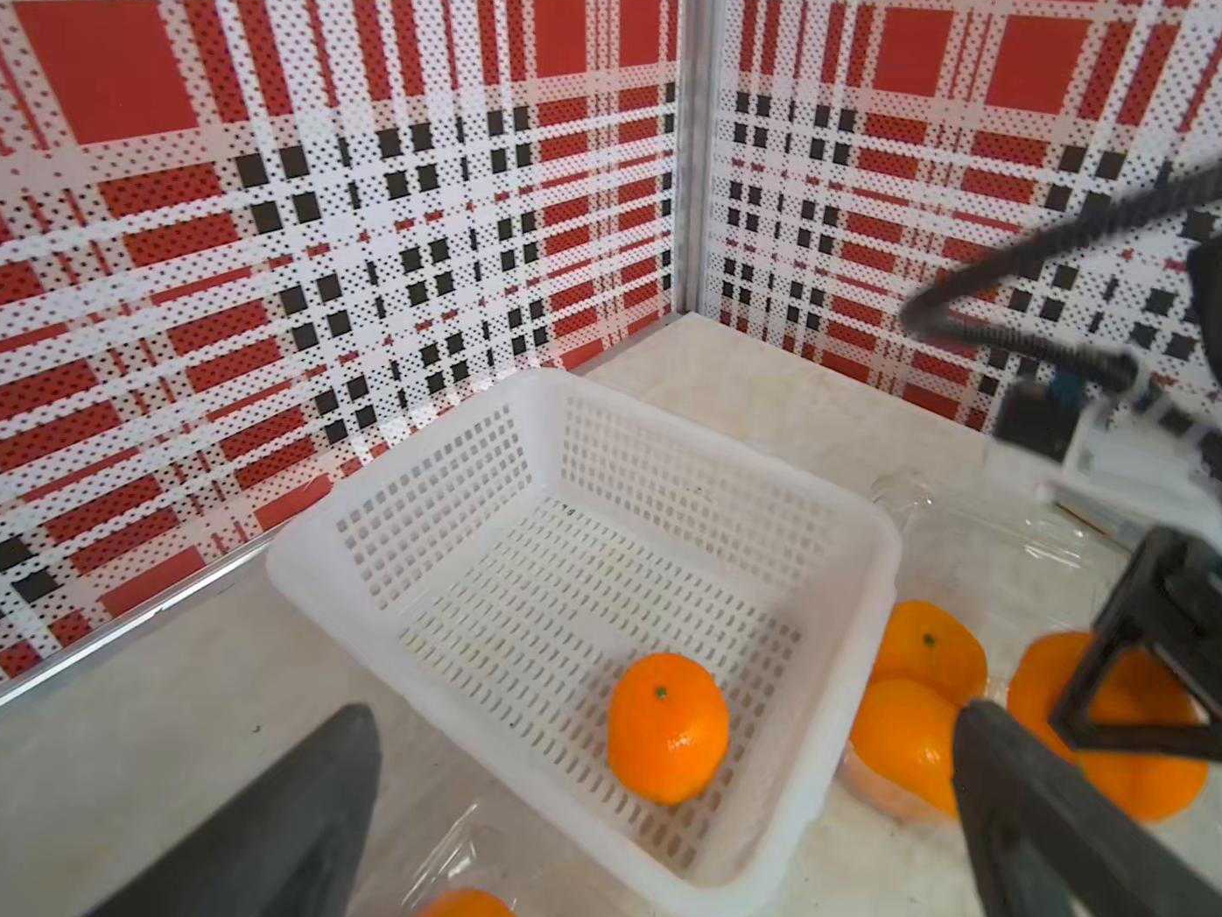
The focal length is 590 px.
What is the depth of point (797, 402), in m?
0.687
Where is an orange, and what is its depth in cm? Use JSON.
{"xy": [669, 715], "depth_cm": 33.7}
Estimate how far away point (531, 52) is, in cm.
57.2
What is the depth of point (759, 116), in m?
0.723
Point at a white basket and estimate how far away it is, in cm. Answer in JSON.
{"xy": [564, 536], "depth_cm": 51.6}
